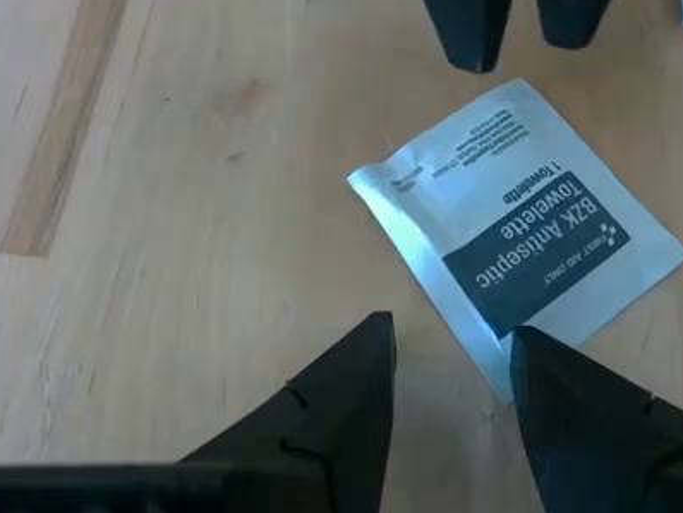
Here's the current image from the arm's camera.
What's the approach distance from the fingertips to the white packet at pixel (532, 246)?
Around 1.4 cm.
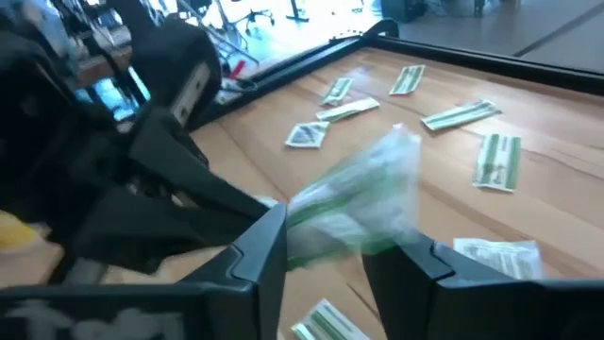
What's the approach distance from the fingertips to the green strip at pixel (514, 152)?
Around 19.9 cm.
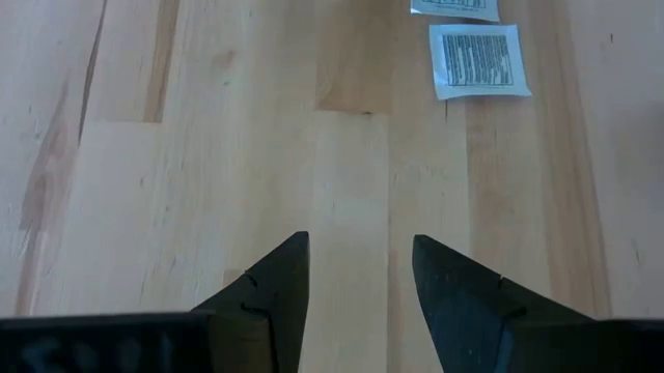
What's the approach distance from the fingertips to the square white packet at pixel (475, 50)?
Around 12.7 cm.
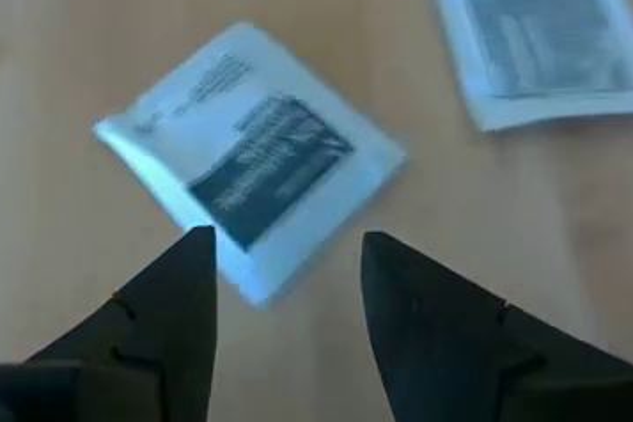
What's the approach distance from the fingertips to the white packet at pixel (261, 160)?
Around 3.3 cm.
